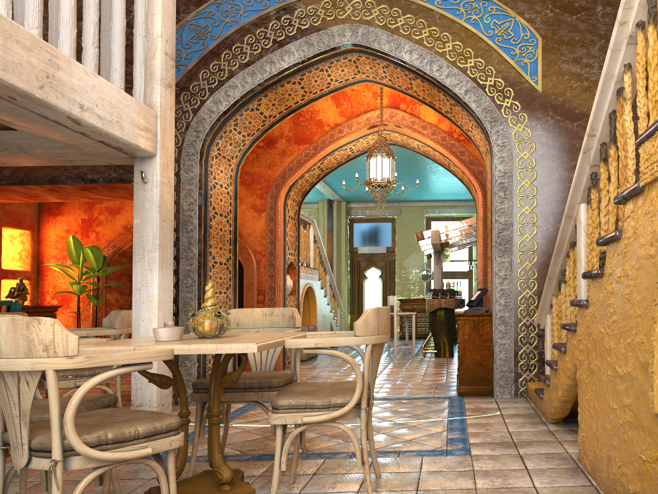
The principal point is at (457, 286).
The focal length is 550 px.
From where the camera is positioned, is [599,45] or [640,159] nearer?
[640,159]

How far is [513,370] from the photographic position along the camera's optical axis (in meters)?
6.66

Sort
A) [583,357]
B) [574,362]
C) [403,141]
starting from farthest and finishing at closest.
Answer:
[403,141]
[574,362]
[583,357]

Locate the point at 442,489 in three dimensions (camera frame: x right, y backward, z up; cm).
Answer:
(-10, -350, -129)

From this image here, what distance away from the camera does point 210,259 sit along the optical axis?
22.9 feet

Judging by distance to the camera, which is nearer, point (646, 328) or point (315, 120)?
point (646, 328)

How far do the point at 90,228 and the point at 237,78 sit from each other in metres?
5.28

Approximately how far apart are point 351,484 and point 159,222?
2.81 m

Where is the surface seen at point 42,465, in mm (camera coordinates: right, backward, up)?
(-1738, -2288, -748)

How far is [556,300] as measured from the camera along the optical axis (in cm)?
534

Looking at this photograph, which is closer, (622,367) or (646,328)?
(646,328)

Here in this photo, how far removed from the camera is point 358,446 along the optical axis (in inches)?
123

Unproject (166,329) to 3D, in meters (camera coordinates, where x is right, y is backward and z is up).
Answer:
(-1.65, -3.08, -0.24)

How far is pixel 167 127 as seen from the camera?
4.76m

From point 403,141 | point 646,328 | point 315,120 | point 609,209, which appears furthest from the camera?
point 403,141

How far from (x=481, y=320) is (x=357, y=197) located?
36.4 feet

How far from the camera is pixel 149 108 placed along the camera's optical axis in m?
4.52

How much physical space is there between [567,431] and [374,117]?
7.06m

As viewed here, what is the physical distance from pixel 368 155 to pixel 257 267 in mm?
2969

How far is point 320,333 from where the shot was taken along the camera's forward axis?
371 centimetres

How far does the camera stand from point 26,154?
176 inches

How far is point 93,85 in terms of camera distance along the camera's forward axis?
3807 mm

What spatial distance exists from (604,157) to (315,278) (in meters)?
9.61
